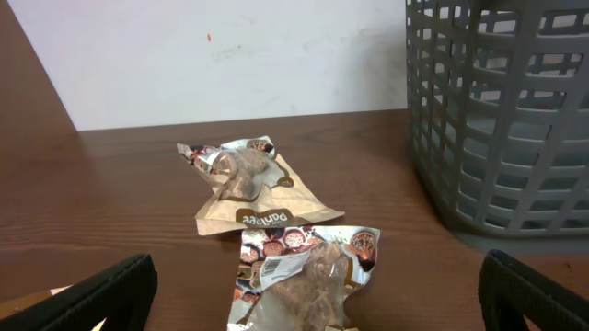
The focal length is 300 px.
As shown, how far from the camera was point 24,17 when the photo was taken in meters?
0.551

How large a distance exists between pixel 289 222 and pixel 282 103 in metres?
0.338

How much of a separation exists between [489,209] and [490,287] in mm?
199

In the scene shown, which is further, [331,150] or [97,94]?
[97,94]

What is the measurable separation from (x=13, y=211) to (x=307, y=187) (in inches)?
16.90

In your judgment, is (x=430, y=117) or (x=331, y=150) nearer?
(x=430, y=117)

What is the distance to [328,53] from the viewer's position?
0.555 m

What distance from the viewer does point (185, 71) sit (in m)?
0.589

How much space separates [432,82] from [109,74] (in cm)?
60.7

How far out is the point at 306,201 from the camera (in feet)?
1.245

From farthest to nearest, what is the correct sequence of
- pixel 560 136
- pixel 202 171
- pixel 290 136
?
pixel 290 136 → pixel 202 171 → pixel 560 136

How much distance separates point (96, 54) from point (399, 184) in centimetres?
61.2

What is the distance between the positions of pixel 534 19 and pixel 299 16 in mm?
425

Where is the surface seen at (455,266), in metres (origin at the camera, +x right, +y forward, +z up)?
(0.151, 0.282, -0.095)

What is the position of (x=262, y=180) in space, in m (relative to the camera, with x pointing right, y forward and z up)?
(-0.046, 0.410, -0.020)

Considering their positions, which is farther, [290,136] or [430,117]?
[290,136]

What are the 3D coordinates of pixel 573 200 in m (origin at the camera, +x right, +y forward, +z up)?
(0.216, 0.230, -0.027)

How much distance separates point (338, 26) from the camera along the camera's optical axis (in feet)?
1.733

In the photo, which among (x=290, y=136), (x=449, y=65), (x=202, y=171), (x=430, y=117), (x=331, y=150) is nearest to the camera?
(x=449, y=65)

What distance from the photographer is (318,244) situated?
280mm

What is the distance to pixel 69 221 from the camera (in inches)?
15.67

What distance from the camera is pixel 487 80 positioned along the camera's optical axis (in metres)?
0.198

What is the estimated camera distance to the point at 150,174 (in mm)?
483
